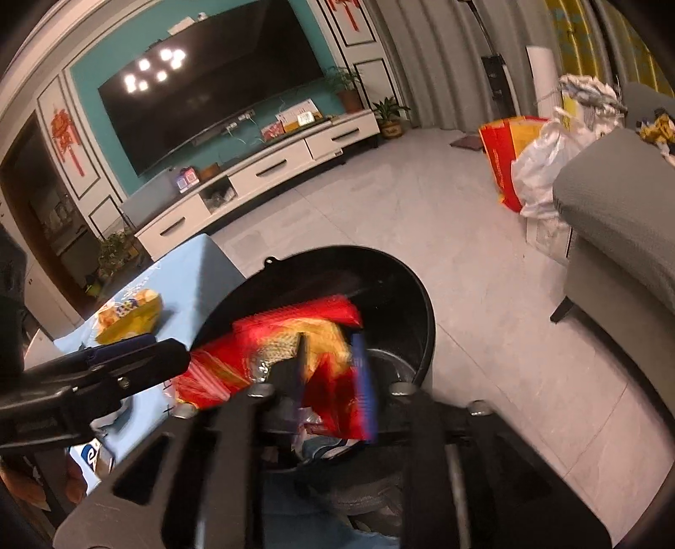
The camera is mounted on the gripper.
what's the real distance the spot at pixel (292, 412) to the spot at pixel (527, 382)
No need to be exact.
roughly 58 centimetres
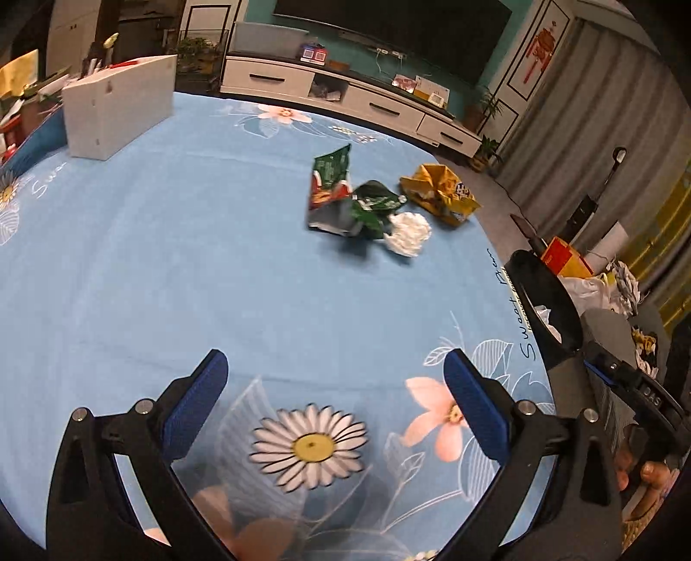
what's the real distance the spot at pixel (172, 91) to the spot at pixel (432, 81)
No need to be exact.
roughly 211 centimetres
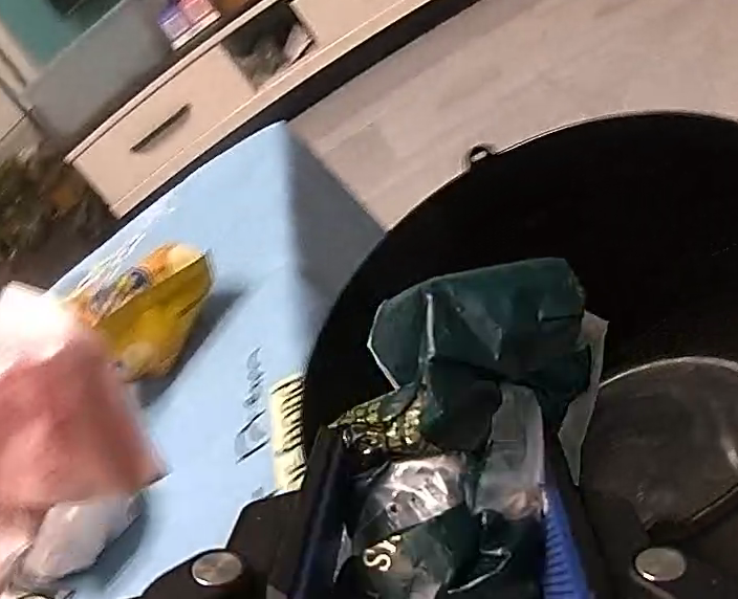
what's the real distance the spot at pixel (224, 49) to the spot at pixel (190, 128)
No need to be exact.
roughly 26 centimetres
